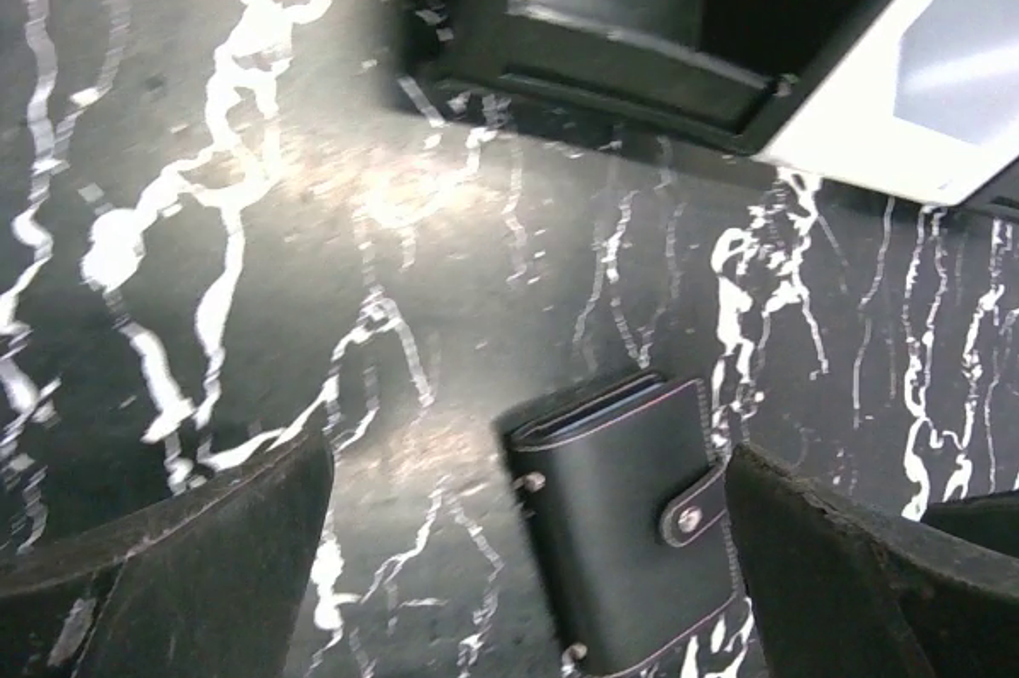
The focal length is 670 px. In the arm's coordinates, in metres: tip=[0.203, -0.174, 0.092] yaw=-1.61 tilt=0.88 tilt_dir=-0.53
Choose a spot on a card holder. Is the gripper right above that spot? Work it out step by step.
Card holder: at (619, 469)
Going straight down, the gripper lands at: (409, 402)
Gap right in the image ≈ 0.068 m
Gap up in the image ≈ -0.026 m
Image right, in the arm's axes = (cos(yaw), sin(yaw)) = (cos(-1.61), sin(-1.61)) = (-0.039, -0.999)
Image up, in the arm's axes = (-sin(yaw), cos(yaw)) = (0.999, -0.039)
Move = gap right · image right + gap up · image up = 0.068 · (-0.039, -0.999) + (-0.026) · (0.999, -0.039) = (-0.029, -0.067) m
New position = tip + move = (0.203, -0.174) + (-0.029, -0.067) = (0.174, -0.241) m
Length of the move = √((-0.029)² + (-0.067)²) = 0.073 m
Lined up (within 0.02 m)? 0.073 ≥ 0.02, so no
